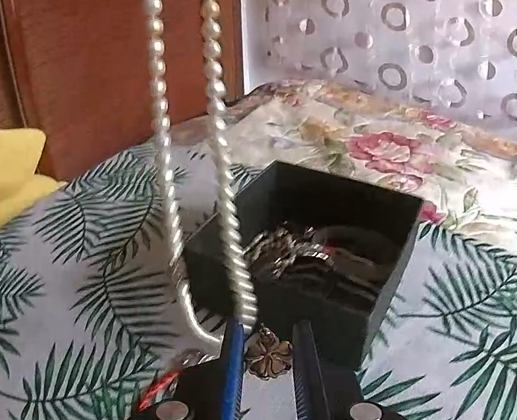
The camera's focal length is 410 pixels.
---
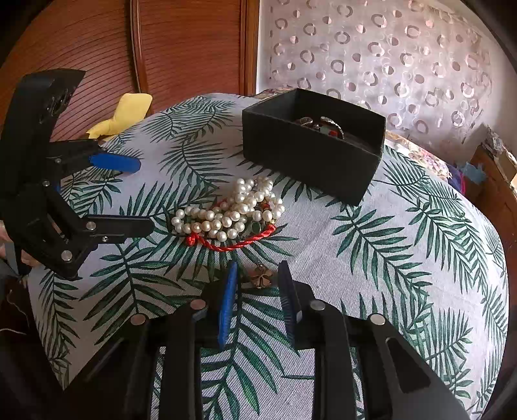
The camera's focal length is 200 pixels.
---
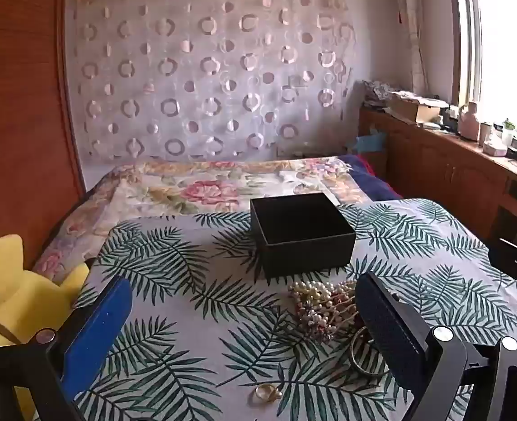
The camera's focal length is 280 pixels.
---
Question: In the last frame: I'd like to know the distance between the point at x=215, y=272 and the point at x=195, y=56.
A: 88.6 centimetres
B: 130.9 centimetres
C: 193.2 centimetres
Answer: C: 193.2 centimetres

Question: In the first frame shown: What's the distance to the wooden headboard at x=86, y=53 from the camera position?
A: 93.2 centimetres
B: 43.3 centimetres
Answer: A: 93.2 centimetres

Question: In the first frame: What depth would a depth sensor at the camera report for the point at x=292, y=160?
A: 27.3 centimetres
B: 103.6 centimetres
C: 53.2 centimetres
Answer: B: 103.6 centimetres

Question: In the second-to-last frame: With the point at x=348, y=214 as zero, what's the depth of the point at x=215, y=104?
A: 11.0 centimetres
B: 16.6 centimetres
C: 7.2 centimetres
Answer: B: 16.6 centimetres

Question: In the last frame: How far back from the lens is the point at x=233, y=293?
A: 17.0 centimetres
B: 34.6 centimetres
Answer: B: 34.6 centimetres

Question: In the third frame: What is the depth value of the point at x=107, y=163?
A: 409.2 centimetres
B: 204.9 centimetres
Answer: B: 204.9 centimetres

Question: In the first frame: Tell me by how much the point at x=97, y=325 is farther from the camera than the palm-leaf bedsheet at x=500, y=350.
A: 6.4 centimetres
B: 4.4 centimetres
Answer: B: 4.4 centimetres

